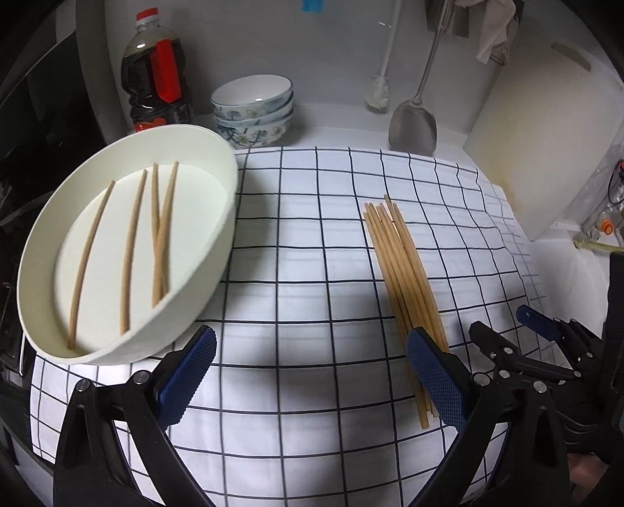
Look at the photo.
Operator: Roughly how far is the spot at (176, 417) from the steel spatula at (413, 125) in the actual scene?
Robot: I get 42 centimeters.
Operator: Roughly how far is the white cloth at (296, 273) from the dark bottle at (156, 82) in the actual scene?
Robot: I get 32 centimeters.
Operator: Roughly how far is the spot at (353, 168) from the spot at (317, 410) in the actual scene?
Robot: I get 28 centimeters.
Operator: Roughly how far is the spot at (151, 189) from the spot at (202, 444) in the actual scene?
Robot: I get 28 centimeters.
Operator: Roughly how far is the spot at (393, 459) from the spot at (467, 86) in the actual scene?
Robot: I get 59 centimeters.
